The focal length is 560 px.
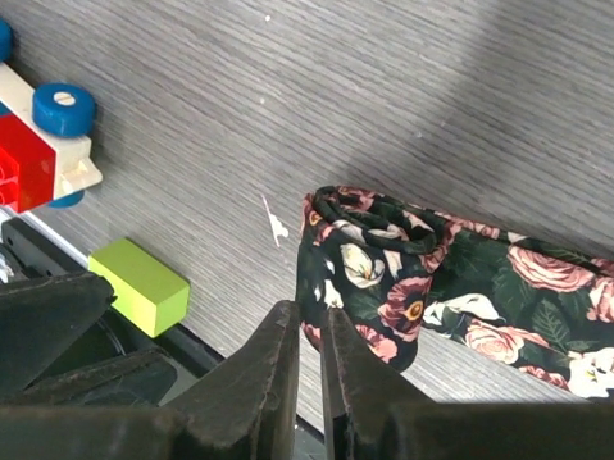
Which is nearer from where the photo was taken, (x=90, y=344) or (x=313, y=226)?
(x=313, y=226)

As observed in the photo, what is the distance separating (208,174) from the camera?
247 mm

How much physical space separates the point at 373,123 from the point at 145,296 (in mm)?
151

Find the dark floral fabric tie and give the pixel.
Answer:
(603, 324)

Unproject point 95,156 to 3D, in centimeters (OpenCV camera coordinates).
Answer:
(-10.9, -3.8, 29.0)

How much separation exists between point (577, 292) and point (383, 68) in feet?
0.298

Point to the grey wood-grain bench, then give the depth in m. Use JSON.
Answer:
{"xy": [577, 76], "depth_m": 0.147}

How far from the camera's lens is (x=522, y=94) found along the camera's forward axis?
0.517 feet

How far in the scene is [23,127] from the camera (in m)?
0.261

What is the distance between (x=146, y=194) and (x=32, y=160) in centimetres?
5.3

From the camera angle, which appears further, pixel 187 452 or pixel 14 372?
pixel 14 372

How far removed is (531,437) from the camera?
3.3cm

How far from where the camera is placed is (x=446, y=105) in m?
0.172

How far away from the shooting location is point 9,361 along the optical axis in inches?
6.71

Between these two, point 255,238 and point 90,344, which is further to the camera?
point 90,344

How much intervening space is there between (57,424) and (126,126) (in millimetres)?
250

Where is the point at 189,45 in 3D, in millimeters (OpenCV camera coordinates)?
(-46, -73, 222)

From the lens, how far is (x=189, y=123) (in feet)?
0.790

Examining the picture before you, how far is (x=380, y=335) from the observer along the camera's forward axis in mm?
165
